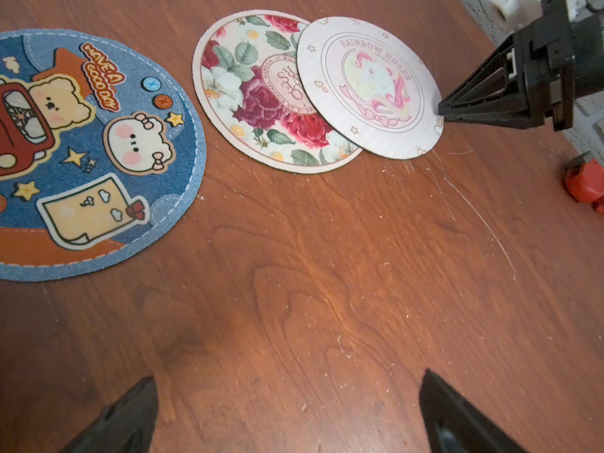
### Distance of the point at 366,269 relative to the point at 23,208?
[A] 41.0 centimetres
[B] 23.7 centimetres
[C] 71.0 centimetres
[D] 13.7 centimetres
[B] 23.7 centimetres

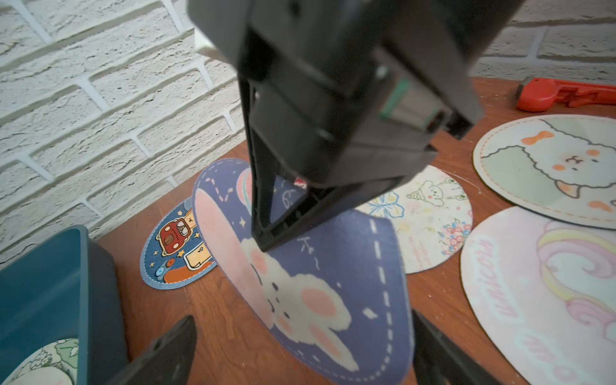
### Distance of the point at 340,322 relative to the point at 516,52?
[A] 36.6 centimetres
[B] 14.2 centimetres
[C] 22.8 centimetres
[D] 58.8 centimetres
[D] 58.8 centimetres

